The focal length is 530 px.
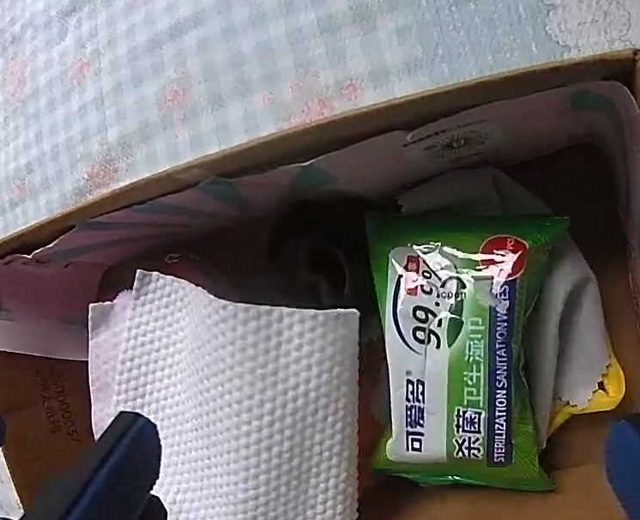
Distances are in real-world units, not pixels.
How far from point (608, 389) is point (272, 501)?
0.449 feet

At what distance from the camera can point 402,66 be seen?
0.233 m

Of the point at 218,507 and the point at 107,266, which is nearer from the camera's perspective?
the point at 218,507

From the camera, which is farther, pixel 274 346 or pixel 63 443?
pixel 63 443

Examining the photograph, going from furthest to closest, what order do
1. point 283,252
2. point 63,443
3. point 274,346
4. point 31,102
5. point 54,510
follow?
point 31,102 > point 63,443 > point 283,252 > point 274,346 > point 54,510

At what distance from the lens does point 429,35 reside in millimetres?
226

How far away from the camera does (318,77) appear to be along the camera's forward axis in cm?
25.1

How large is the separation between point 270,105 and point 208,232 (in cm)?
7.2

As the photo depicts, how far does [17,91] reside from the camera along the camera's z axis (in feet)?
1.209

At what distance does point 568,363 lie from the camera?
186 mm

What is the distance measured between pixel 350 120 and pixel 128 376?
5.33 inches

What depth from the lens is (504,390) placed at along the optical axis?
0.166 meters

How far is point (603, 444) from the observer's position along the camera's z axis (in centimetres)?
19.6

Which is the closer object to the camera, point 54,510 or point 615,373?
point 54,510

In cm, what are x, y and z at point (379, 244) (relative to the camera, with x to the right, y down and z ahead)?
(2.2, -0.6, 19.6)

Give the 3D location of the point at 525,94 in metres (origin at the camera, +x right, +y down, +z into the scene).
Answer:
(0.053, -0.044, 0.126)

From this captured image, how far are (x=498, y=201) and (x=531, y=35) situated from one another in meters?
0.084

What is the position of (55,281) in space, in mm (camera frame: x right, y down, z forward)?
(-159, 12, 287)

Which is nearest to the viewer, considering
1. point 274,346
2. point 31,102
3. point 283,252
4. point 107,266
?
point 274,346

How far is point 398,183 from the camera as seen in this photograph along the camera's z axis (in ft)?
0.631

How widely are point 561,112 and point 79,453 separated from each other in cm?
30.3

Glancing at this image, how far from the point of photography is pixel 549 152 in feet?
0.635

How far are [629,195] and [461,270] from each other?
0.214 ft
